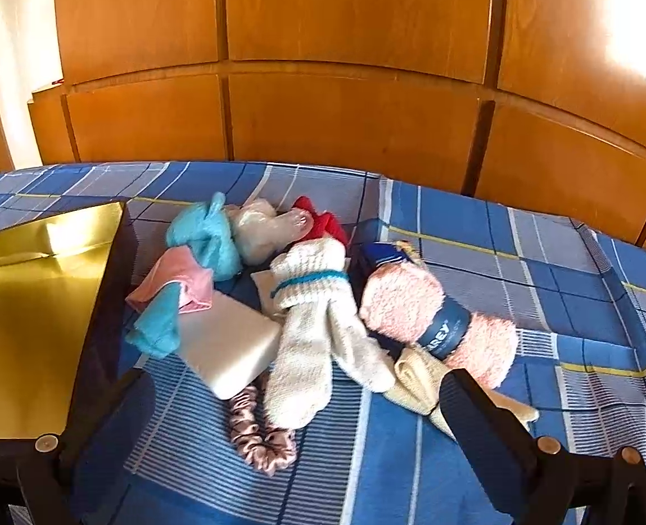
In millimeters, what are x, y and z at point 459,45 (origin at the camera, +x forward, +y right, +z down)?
(356, 181, -278)

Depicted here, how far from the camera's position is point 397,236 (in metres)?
0.363

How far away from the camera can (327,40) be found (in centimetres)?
39.0

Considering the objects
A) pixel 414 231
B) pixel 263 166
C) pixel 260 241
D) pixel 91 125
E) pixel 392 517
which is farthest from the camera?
pixel 91 125

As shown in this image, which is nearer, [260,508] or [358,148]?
[260,508]

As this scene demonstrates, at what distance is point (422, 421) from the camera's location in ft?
0.659

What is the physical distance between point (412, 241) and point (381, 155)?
0.588 ft

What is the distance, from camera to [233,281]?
0.293 meters

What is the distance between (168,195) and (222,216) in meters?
0.200

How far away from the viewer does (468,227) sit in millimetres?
388

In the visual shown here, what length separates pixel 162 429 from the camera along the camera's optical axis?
0.183 metres

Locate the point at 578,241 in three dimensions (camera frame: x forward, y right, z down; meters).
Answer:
(0.392, 0.363, -0.031)

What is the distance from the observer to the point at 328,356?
0.625ft

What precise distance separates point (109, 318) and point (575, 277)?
0.478 metres

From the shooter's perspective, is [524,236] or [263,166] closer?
[524,236]

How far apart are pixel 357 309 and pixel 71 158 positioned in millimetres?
715

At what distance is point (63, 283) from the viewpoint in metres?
0.283

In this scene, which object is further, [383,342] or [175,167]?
[175,167]

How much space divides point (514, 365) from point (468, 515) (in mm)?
130

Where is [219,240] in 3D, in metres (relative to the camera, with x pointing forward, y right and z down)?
(0.253, -0.078, -0.017)

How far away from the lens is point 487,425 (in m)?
0.075

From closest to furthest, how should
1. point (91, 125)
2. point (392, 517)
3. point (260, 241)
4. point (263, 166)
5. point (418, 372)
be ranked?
1. point (392, 517)
2. point (418, 372)
3. point (260, 241)
4. point (263, 166)
5. point (91, 125)

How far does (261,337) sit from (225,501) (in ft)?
0.329
